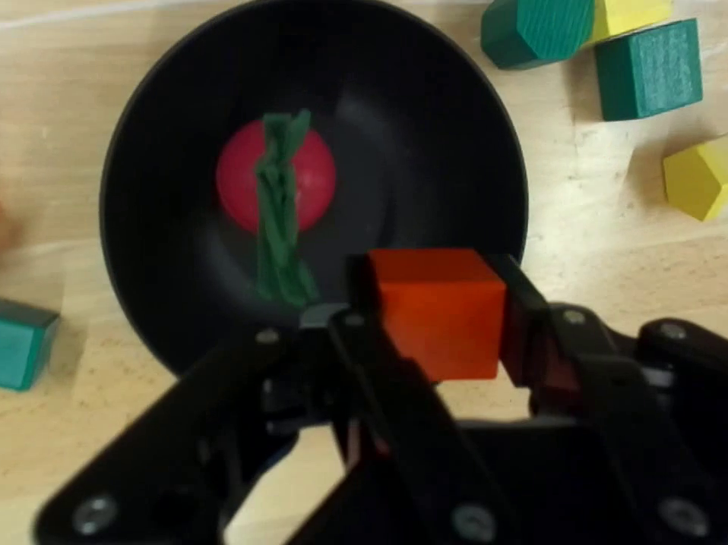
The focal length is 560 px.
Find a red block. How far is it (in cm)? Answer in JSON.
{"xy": [442, 325], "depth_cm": 14.8}
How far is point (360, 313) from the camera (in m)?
0.130
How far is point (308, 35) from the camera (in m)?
0.226
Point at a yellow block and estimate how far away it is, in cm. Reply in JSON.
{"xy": [723, 173], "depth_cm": 27.9}
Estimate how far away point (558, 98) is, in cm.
29.4
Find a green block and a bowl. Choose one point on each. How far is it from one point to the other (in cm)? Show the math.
Green block: pixel (1, 348), depth ≈ 24.7 cm
Bowl: pixel (157, 287), depth ≈ 23.3 cm
Gap across the image ≈ 7.9 cm
Depth gap = 24.7 - 23.3 = 1.4 cm
Distance = √(gap across the image² + depth gap²) = √(7.9² + 1.4²) = 8.0 cm
